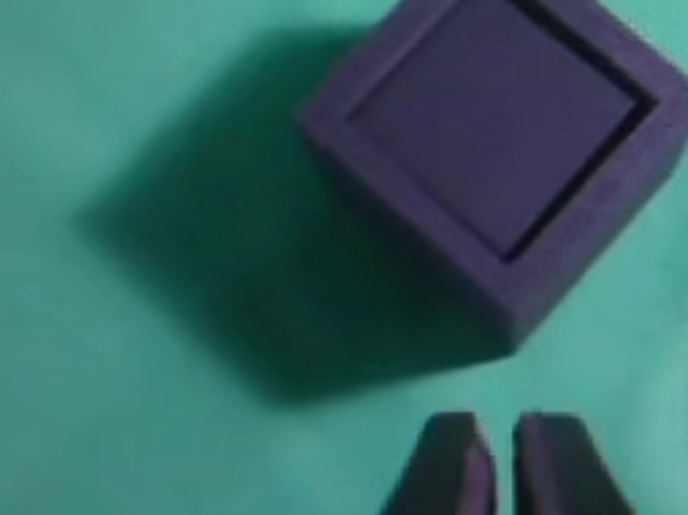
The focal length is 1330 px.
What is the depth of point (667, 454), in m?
0.411
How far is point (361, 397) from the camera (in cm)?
41.8
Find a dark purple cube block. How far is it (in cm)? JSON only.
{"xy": [502, 117], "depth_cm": 36.1}
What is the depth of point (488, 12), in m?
0.371
